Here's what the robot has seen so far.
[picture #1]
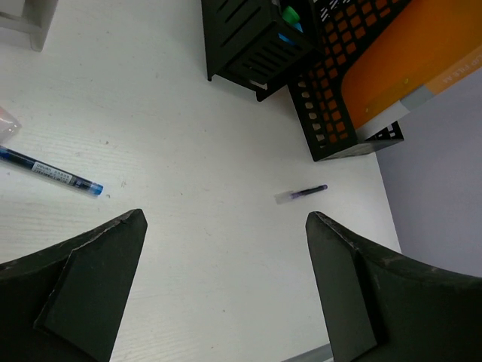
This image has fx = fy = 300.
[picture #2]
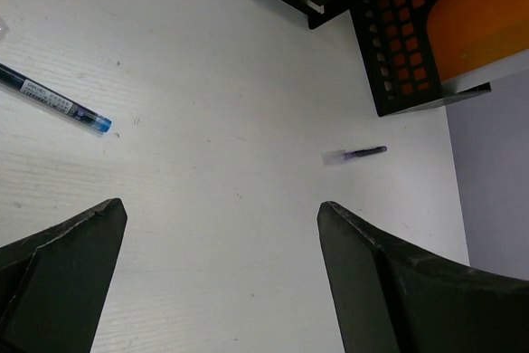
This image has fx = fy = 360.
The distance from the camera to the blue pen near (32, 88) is 0.217 m.
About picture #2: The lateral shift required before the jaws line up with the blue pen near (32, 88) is 0.119 m to the left.
